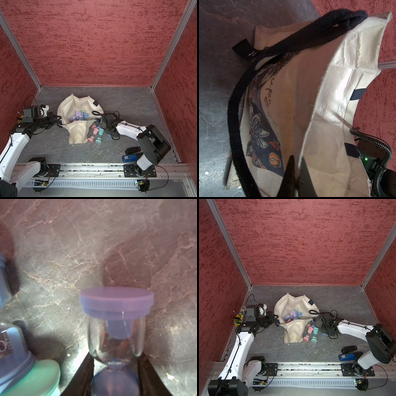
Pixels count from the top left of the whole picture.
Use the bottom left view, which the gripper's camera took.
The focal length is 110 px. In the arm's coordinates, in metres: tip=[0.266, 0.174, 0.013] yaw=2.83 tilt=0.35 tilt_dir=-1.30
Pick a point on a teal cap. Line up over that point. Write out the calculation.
Teal cap: pixel (40, 376)
Spot straight below the gripper: (115, 354)
Gap right in the picture ≈ -0.061 m
Gap up in the picture ≈ -0.015 m
Picture right, in the arm's axes = (cos(yaw), sin(yaw)) = (cos(2.83), sin(2.83)) = (-0.952, 0.307)
Picture up, in the arm's axes = (-sin(yaw), cos(yaw)) = (-0.307, -0.952)
Move = gap right * picture right + gap up * picture up = -0.061 * (-0.952, 0.307) + (-0.015) * (-0.307, -0.952) = (0.063, -0.004) m
Goal = tip + move = (0.266, 0.174) + (0.063, -0.004) = (0.329, 0.170) m
Length of the move = sqrt(0.063^2 + (-0.004)^2) = 0.063 m
Lined up already (within 0.02 m)? 0.063 >= 0.02, so no
